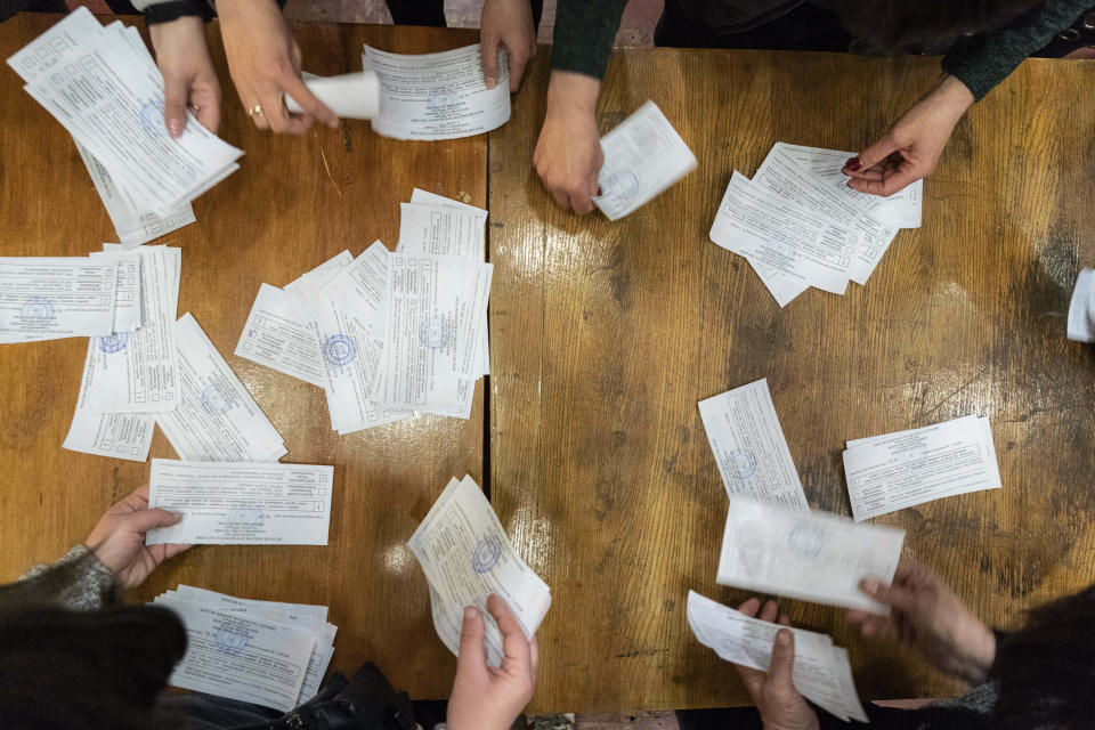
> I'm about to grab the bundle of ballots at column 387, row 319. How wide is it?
300 mm
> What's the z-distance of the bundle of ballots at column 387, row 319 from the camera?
954 mm
